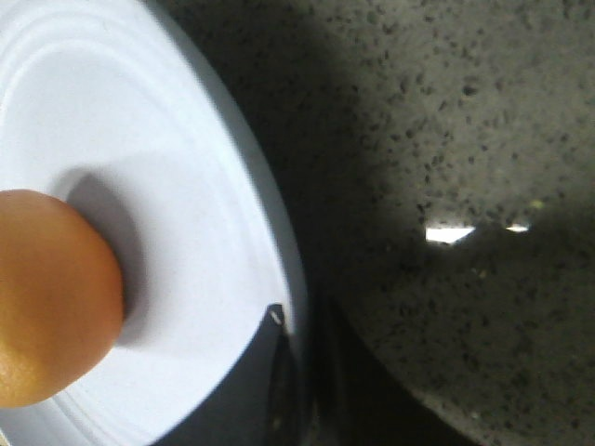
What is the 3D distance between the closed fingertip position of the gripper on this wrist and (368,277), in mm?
26

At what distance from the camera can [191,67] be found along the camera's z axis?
0.372 feet

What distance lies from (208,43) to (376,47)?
0.204 feet

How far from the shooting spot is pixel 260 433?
0.06 metres

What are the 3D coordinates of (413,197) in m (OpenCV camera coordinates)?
(0.031, -0.004, 0.120)

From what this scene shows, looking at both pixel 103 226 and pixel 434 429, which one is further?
pixel 103 226

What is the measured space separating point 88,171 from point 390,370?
120mm

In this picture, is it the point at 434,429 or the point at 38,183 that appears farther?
the point at 38,183

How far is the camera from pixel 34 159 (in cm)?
18.0

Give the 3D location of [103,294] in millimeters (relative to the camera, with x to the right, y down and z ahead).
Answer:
(-62, 27, 151)

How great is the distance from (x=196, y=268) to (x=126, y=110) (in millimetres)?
54

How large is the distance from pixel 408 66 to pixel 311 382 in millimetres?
80

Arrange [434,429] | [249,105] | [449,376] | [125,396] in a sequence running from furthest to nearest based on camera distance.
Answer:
1. [125,396]
2. [249,105]
3. [449,376]
4. [434,429]

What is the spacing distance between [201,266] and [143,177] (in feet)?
0.11

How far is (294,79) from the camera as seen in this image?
0.14 m

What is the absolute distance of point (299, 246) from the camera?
5.63 inches

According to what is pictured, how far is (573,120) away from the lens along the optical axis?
0.10 metres

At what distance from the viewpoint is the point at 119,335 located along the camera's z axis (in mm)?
173

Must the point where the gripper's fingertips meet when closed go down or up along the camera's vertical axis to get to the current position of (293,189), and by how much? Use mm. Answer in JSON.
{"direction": "up", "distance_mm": 39}

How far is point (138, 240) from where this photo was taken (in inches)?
6.15

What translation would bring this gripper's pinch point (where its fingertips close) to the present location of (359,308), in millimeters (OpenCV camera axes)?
(16, -4, 17)

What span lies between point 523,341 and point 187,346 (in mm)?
101

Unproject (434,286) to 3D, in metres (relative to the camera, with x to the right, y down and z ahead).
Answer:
(0.036, 0.019, 0.120)

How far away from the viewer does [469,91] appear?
0.356 ft

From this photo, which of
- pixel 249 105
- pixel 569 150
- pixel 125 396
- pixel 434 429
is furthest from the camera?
pixel 125 396

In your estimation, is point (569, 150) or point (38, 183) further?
point (38, 183)

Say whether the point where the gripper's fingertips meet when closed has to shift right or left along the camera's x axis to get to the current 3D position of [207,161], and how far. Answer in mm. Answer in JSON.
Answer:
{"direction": "left", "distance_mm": 27}
